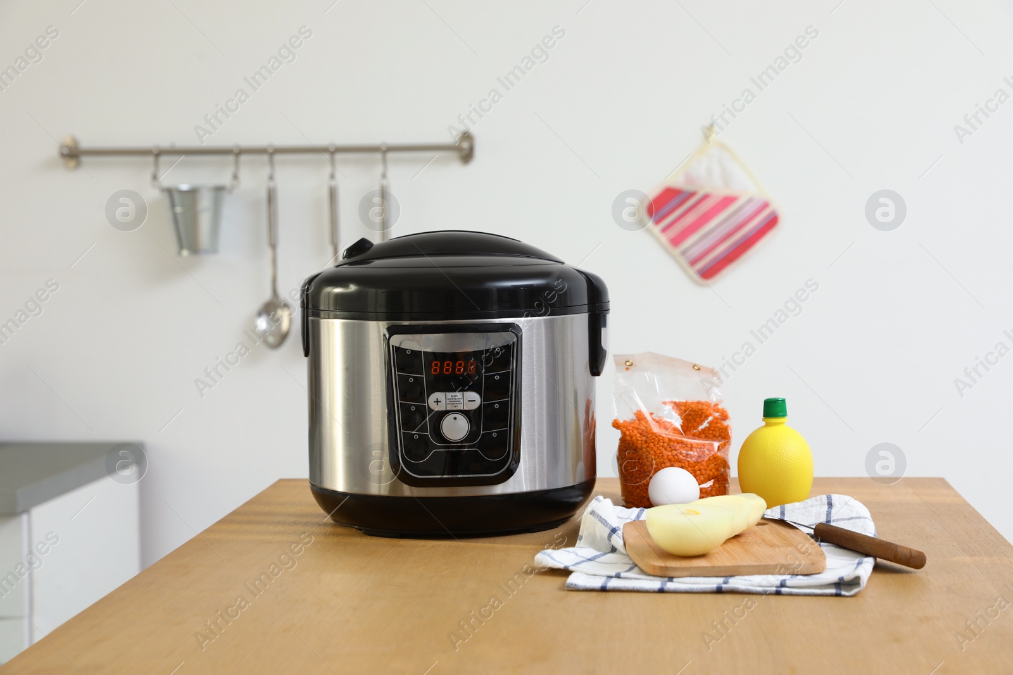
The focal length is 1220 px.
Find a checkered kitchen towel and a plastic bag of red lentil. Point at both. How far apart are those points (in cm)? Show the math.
Checkered kitchen towel: pixel (623, 574), depth ≈ 95.9 cm
Plastic bag of red lentil: pixel (668, 424), depth ≈ 117.7 cm
Offset across the image ≈ 12.1 cm
Depth offset = 117.7 − 95.9 = 21.8 cm
Distance = √(offset across the image² + depth offset²) = √(12.1² + 21.8²) = 24.9 cm
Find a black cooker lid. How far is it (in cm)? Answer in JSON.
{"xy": [450, 281], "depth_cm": 105.1}
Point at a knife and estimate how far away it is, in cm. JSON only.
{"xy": [864, 544], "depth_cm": 98.1}
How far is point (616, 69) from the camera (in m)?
2.026
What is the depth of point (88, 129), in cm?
211.3
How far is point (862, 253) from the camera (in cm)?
201.6
